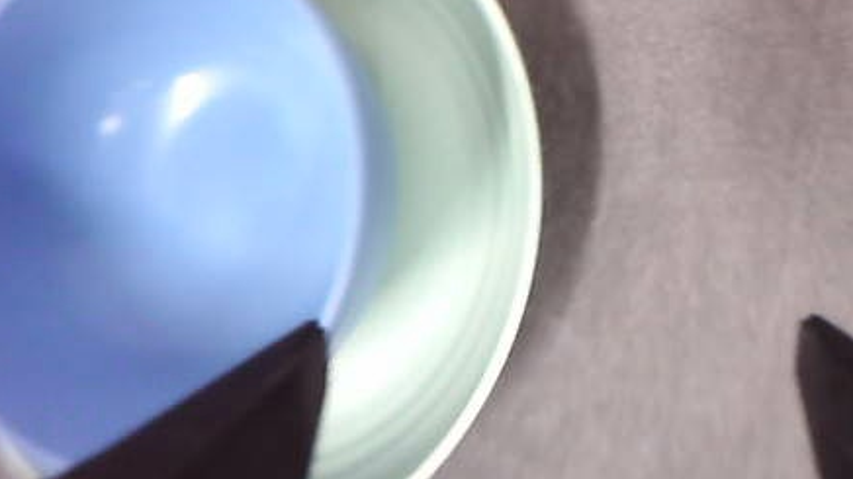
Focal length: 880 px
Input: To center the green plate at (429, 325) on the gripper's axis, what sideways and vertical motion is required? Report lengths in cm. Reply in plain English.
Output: In gripper coordinates, pointing the fingers straight at the green plate at (429, 325) calls for a shift of 3.8 cm to the left and 6.9 cm down.
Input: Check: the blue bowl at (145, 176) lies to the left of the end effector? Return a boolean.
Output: true
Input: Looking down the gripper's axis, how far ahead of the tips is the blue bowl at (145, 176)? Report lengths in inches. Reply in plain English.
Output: The approach depth from the fingertips to the blue bowl at (145, 176) is about 6.2 in.
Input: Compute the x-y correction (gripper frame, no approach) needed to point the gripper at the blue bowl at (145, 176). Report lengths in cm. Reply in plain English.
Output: Aligning the claw with the blue bowl at (145, 176) in the tool frame takes 13.4 cm to the left and 4.3 cm down.
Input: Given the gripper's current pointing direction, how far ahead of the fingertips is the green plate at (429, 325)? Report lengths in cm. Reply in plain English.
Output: Along the tool axis, the green plate at (429, 325) sits beyond the tool tip by 11.0 cm.
